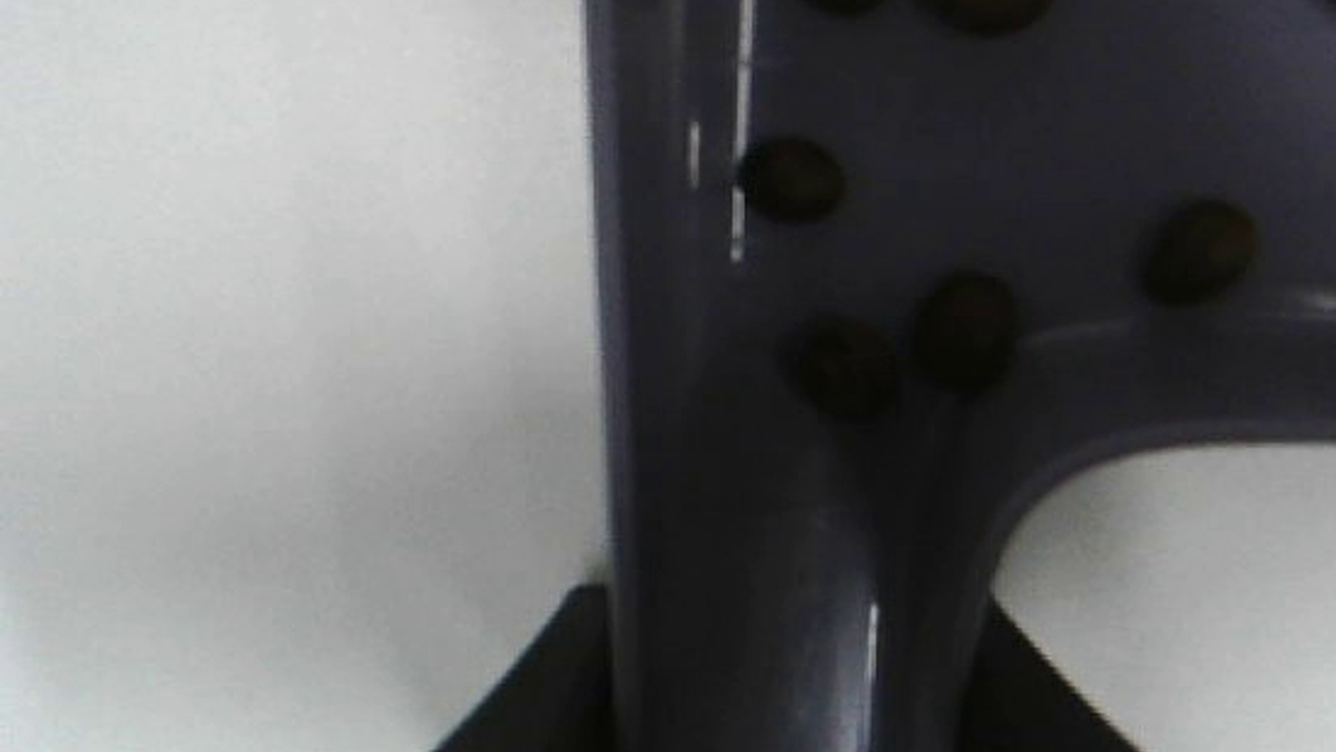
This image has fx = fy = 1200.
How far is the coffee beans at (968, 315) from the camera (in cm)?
11.8
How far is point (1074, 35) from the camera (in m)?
0.106
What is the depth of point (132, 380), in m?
0.113
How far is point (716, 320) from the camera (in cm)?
11.5
